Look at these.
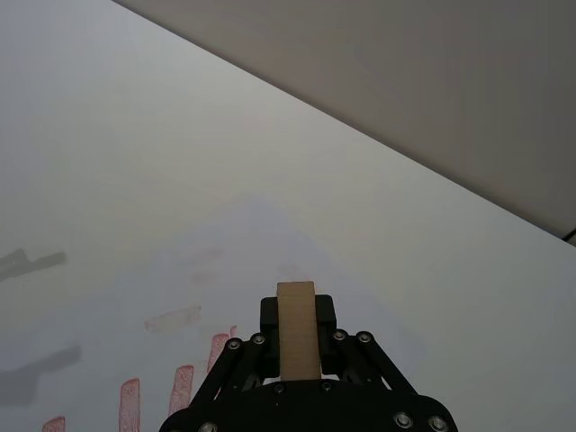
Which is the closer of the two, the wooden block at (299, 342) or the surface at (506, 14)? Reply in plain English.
Going with the wooden block at (299, 342).

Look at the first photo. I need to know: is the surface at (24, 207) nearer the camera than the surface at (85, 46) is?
yes

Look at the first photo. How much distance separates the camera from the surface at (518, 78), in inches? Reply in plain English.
Estimated at 11.4 inches.

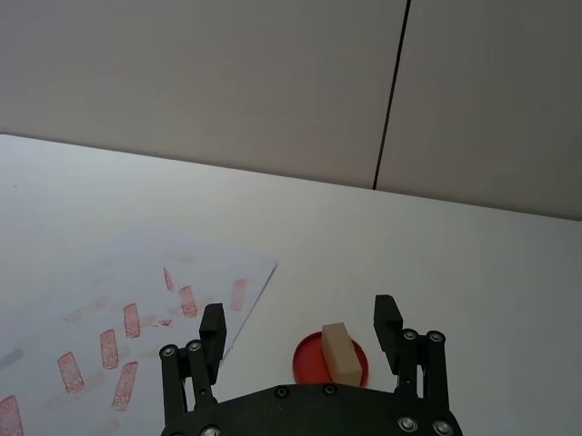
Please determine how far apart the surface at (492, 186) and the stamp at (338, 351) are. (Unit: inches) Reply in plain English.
That's roughly 13.6 inches.

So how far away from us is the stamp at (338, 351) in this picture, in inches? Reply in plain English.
Roughly 10.5 inches from the viewpoint.

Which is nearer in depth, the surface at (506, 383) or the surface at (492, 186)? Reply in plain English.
The surface at (506, 383).

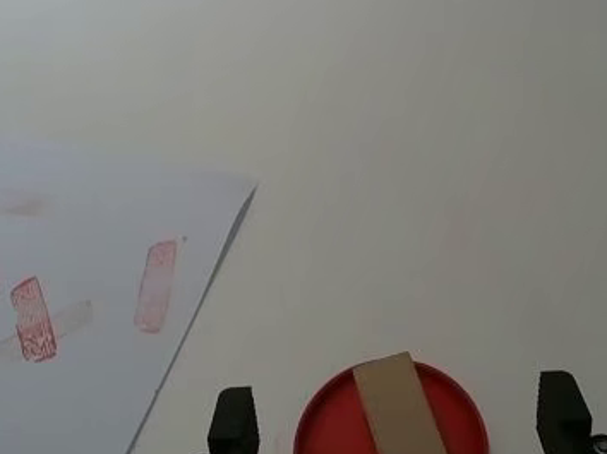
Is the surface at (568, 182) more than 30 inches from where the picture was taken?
no

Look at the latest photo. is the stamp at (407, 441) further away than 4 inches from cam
yes

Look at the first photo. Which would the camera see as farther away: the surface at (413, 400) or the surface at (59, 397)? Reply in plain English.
The surface at (59, 397) is further.

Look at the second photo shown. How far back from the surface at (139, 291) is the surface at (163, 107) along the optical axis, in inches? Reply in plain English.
Depth difference is 6.8 inches.

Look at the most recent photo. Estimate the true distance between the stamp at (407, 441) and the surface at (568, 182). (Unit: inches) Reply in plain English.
Best guess: 6.1 inches.

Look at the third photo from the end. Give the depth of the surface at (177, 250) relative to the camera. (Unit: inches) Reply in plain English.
Approximately 12.0 inches.

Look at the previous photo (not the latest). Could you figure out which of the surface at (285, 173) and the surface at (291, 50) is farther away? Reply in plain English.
The surface at (285, 173) is more distant.

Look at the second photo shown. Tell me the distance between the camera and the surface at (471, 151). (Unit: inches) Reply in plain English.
It's 17.9 inches away.

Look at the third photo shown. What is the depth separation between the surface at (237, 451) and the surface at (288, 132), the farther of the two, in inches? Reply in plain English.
6.6 inches behind.

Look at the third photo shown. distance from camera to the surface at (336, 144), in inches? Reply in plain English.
It's roughly 12.5 inches from the lens.

